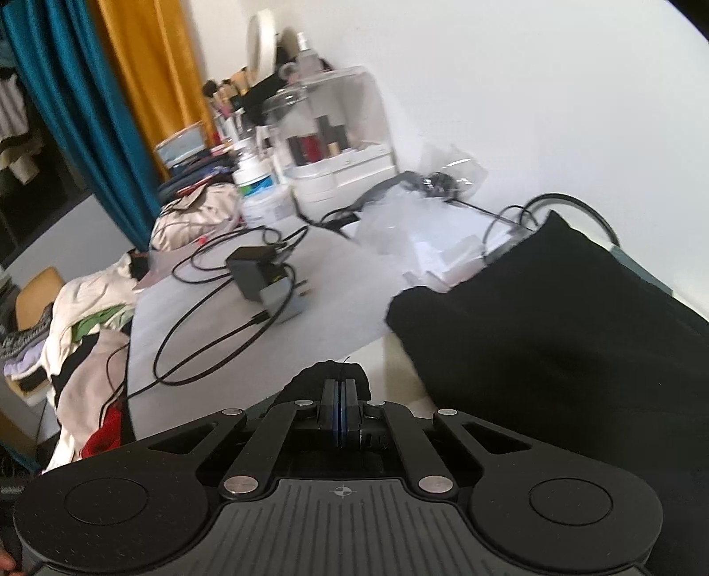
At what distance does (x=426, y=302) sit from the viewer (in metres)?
0.32

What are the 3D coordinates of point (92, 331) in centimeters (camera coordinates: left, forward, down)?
(69.9, 76.4, 5.8)

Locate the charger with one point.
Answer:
(262,276)

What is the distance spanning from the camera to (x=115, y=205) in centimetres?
107.3

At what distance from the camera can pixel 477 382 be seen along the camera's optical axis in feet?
0.81

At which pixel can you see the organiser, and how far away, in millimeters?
(336, 146), 529 millimeters

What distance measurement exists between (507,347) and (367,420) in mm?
204

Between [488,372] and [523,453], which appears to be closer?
[523,453]

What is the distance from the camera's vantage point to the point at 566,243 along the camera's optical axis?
0.30 meters

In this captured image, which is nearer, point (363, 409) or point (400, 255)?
point (363, 409)

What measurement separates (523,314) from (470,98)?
0.960ft

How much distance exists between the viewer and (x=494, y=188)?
40.9 centimetres

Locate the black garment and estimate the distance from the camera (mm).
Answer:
(553, 336), 241 mm

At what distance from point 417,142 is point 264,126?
28.8 cm

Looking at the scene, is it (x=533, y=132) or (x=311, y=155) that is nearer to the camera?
(x=533, y=132)

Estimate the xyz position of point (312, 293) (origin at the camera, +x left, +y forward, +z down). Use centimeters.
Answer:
(3.3, 42.2, -2.2)

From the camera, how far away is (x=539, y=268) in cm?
30.1

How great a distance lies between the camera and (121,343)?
698 millimetres

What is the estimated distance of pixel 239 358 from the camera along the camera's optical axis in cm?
36.9

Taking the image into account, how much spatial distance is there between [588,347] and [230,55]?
1264 mm
